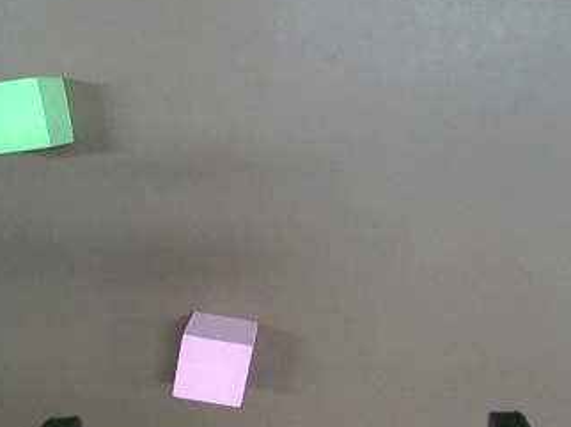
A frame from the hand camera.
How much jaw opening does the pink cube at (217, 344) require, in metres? around 0.062 metres
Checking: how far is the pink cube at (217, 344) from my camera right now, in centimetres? around 60.2 centimetres
